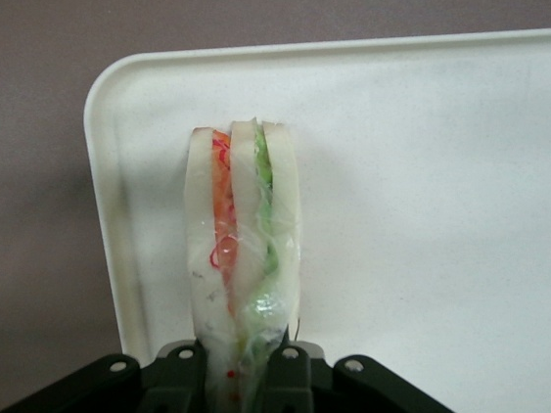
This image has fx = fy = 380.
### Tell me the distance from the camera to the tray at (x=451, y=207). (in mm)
213 millimeters.

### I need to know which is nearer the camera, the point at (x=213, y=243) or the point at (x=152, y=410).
That would be the point at (x=152, y=410).

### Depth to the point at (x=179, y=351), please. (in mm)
119 millimeters from the camera.

